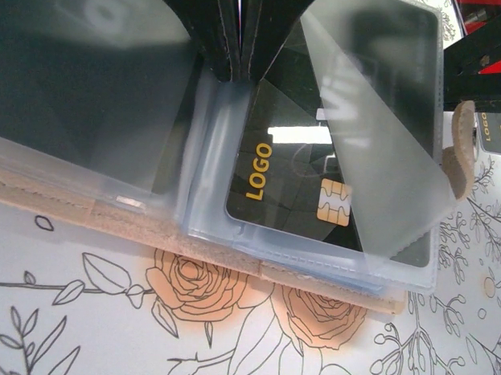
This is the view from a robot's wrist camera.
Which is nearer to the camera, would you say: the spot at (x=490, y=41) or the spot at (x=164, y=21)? The spot at (x=164, y=21)
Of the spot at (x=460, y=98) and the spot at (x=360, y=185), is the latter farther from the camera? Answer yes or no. No
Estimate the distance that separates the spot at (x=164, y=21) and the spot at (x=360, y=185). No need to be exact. 63 mm
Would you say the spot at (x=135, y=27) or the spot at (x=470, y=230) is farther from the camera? The spot at (x=470, y=230)
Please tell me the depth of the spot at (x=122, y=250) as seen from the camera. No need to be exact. 75 mm
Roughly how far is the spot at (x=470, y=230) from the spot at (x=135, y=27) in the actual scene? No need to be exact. 155 mm
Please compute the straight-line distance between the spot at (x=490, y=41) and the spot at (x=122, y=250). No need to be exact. 135 mm
